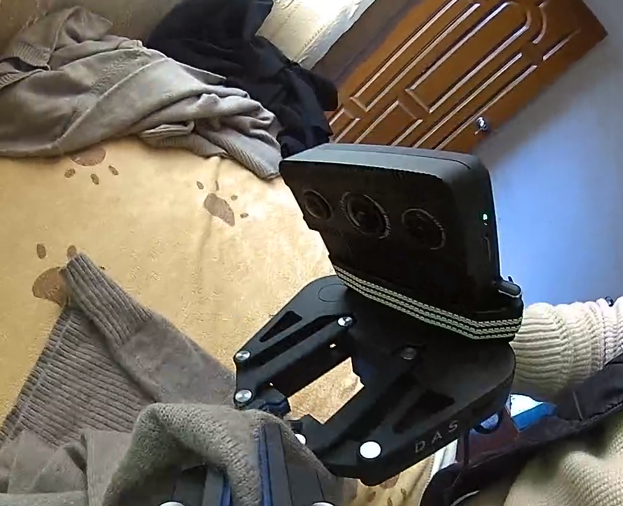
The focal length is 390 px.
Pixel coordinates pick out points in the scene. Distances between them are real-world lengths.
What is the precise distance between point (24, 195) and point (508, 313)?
335mm

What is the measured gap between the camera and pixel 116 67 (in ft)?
1.160

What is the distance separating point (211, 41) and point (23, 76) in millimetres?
332

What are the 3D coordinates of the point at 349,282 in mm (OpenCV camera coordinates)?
(19, 14, 193)

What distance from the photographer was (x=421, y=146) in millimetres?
2079

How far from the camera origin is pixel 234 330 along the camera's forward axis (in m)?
0.322

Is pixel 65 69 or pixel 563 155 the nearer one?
pixel 65 69

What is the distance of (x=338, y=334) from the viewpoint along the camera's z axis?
185 millimetres

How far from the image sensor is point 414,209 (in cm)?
13.2

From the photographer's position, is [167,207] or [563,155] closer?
[167,207]

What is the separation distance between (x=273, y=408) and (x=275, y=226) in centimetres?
30.1

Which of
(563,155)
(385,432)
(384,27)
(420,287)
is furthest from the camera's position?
(563,155)

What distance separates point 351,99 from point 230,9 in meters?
1.605

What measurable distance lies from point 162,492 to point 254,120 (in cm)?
48.0

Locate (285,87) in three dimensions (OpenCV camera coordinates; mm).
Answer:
(-31, -260, 577)

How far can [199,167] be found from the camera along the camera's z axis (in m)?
0.418

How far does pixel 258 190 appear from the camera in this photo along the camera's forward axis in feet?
1.527

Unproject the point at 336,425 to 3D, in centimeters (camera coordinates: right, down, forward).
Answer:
(1.1, 6.4, 13.8)

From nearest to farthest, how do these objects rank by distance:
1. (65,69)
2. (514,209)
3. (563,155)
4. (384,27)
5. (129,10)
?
(65,69), (129,10), (384,27), (563,155), (514,209)

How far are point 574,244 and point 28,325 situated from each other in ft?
8.256

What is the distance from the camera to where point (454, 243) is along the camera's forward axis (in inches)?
4.99

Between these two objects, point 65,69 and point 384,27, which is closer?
point 65,69

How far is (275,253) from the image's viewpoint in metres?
0.417
